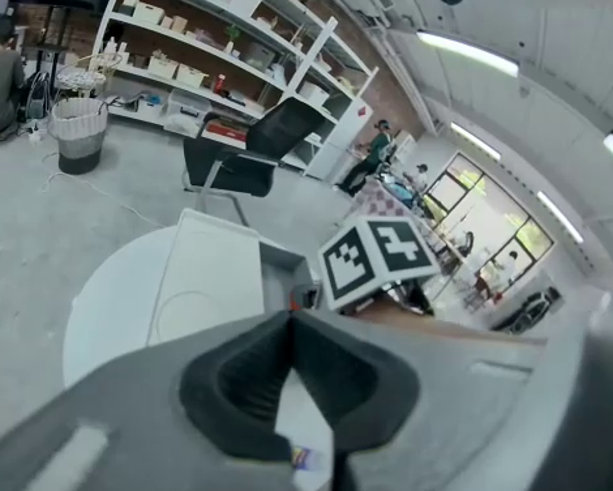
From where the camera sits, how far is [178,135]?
5.500 feet

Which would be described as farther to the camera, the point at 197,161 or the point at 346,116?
the point at 346,116

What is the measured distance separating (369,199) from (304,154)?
6.086 ft

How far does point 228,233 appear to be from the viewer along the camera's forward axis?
0.318 metres

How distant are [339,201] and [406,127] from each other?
3077 mm

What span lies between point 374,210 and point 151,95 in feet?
7.648

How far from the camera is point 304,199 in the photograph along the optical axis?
2450 mm

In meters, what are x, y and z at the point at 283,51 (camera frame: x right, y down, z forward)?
(-0.234, -2.457, 1.749)

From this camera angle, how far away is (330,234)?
87.35 inches

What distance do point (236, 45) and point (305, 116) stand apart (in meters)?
1.815

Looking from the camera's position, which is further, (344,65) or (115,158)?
(344,65)

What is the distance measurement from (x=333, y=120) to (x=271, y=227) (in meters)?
1.922

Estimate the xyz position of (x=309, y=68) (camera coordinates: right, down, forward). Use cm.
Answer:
(10.0, -231.3, 195.1)

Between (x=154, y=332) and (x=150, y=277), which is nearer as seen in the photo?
(x=154, y=332)

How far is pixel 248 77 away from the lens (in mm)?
1878

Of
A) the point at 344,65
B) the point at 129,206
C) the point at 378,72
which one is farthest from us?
the point at 378,72

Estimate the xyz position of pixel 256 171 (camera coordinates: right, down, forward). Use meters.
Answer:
(-0.322, -0.475, 1.169)

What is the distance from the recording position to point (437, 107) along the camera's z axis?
130.02 inches

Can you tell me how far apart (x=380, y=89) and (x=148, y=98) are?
3831 mm

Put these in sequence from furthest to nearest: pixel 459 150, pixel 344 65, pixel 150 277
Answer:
1. pixel 459 150
2. pixel 344 65
3. pixel 150 277

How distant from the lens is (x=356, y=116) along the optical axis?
259.7 cm

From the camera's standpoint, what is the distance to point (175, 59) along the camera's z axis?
1269mm

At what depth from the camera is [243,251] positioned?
31.8cm
